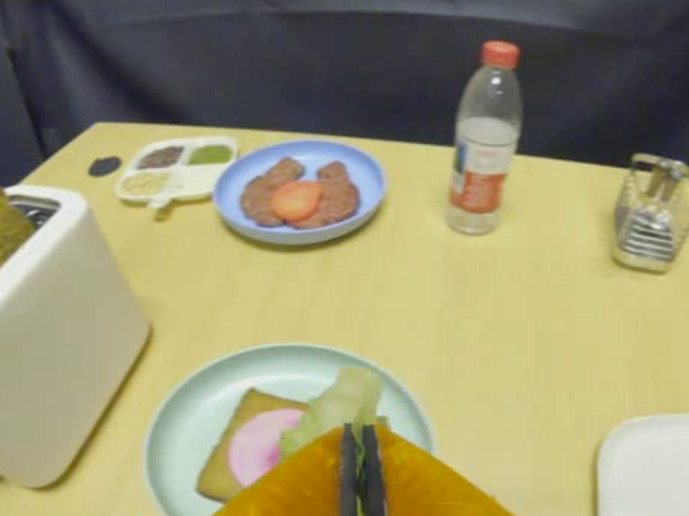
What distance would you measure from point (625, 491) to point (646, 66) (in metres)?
0.723

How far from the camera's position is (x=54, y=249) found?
28.5 cm

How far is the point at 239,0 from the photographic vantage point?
69.6cm

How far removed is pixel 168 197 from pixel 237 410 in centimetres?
36.8

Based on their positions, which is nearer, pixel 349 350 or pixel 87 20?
pixel 349 350

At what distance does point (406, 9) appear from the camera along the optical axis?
26.32 inches

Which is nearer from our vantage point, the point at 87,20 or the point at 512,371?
the point at 512,371

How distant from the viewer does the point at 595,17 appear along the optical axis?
0.590 m

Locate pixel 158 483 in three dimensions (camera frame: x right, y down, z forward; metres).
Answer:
(-0.127, 0.177, 0.275)

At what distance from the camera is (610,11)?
57.4 centimetres

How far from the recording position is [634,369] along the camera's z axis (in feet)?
1.188

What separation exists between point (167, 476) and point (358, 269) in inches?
11.75

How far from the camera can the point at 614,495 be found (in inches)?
10.33

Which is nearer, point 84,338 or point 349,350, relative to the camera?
point 84,338

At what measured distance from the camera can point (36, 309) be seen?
0.270 meters

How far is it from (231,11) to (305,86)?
0.206m

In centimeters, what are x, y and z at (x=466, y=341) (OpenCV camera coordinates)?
(10.5, 8.5, 40.9)
